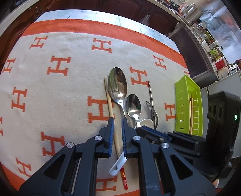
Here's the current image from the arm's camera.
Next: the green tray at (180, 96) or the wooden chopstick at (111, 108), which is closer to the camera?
Pretty sure it's the wooden chopstick.
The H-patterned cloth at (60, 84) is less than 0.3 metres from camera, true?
Yes
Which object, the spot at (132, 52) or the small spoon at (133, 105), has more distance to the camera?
The spot at (132, 52), by depth.
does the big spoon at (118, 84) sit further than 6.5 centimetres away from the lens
Yes
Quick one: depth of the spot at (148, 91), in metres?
0.202 metres, roughly.
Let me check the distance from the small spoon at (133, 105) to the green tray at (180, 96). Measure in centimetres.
15.3 centimetres
